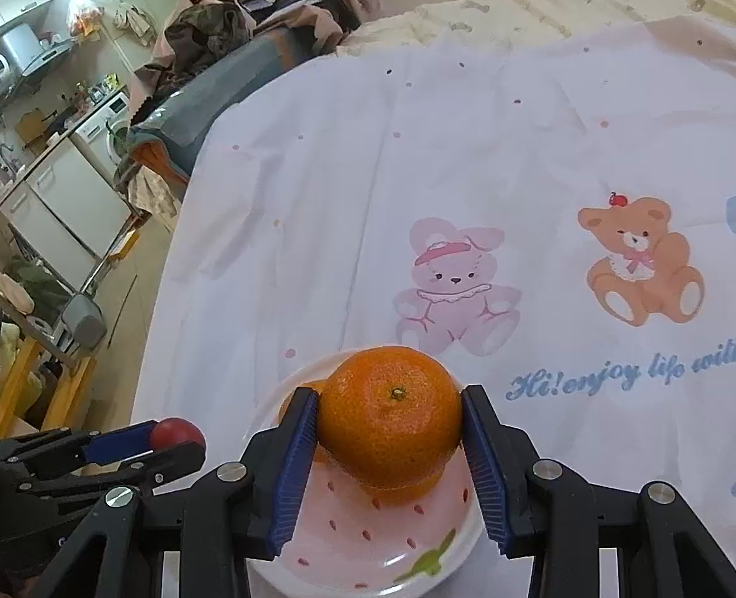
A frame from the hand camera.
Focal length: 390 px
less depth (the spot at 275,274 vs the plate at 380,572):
plate at 380,572
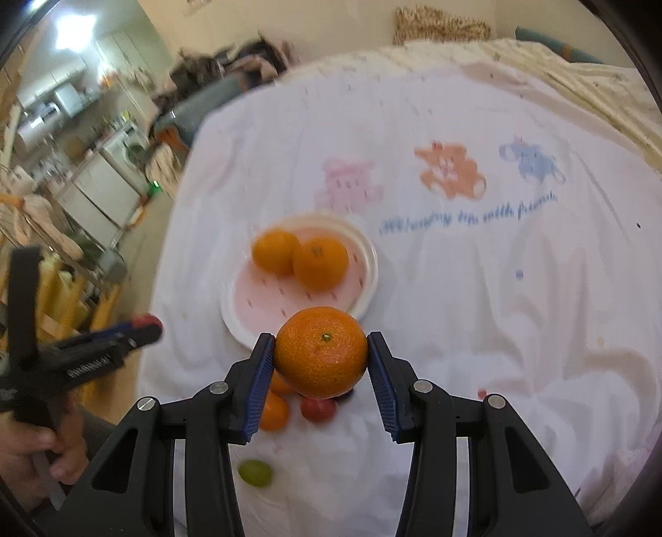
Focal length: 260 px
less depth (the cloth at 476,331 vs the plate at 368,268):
cloth
